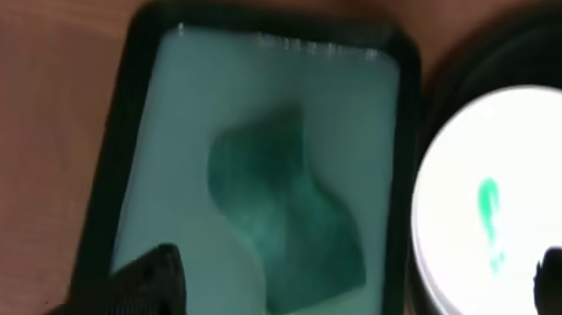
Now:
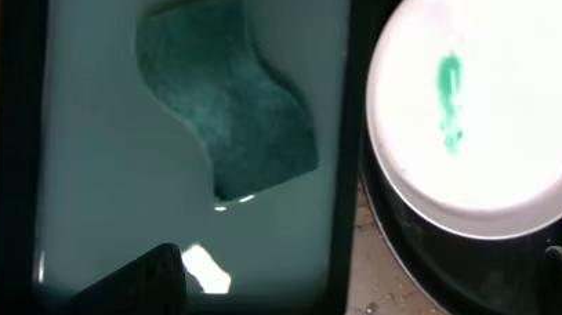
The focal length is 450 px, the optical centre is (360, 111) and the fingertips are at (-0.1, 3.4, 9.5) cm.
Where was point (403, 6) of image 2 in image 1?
[443, 133]
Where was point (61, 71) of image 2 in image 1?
[141, 186]
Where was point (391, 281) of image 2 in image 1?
out of view
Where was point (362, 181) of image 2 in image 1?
[409, 303]
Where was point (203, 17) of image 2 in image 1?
[268, 139]
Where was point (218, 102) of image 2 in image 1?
[275, 218]
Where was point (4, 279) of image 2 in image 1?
out of view
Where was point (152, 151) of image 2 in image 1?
[211, 266]
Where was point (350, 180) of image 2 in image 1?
[396, 300]
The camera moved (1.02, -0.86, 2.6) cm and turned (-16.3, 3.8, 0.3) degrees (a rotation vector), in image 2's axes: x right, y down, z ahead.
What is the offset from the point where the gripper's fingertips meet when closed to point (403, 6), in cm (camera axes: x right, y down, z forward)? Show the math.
In image 1: (443, 133)
Lens distortion: small
Without the rotation = (443, 133) rotated by (16.3, -3.8, -0.3) degrees = (414, 3)
Parallax in x = 414 - 403 = 11 px
Pixels from centre = 414 - 360 = 54 px
Depth = (focal length * move right - pixels from centre * move ahead) / parallax = (450 * 1.02 - 54 * 2.6) / 11 = (459 - 140.4) / 11 = 318.6 / 11 = 29.0 cm
Right of the camera = (x - centre x) * depth / focal length = (403 - 360) * 29.0 / 450 = 2.8 cm
Down from the camera = (y - centre y) * depth / focal length = (6 - 111) * 29.0 / 450 = -6.8 cm
Offset = (right, down, depth) - fingertips = (2.8, -6.8, 29.0) - (-0.1, 3.4, 9.5) = (2.9, -10.2, 19.5) cm
Between the fingers? no
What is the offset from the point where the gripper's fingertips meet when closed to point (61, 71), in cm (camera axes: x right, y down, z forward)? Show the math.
In image 1: (141, 186)
Lens distortion: small
Without the rotation = (141, 186) rotated by (16.3, -3.8, -0.3) degrees = (104, 59)
Parallax in x = 104 - 61 = 43 px
Pixels from centre = 104 - 360 = -256 px
Depth = (focal length * move right - pixels from centre * move ahead) / parallax = (450 * 1.02 - (-256) * 2.6) / 43 = (459 - (-665.6)) / 43 = 1124.6 / 43 = 26.2 cm
Right of the camera ≈ -17.6 cm
Down from the camera ≈ -2.4 cm
Offset = (right, down, depth) - fingertips = (-17.6, -2.4, 26.2) - (-0.1, 3.4, 9.5) = (-17.5, -5.8, 16.7) cm
Between the fingers? no
